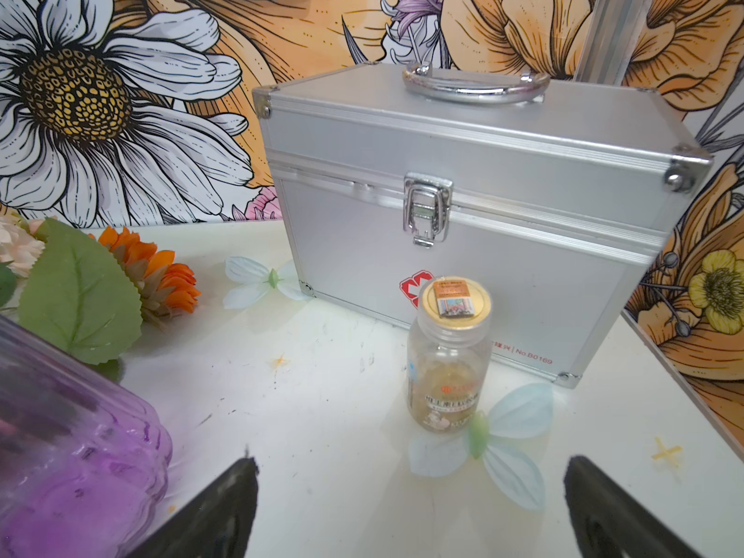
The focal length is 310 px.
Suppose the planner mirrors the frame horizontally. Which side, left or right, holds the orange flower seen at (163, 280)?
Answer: right
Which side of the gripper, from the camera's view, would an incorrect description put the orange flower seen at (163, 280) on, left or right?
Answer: right
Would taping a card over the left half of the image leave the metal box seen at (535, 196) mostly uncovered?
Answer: yes
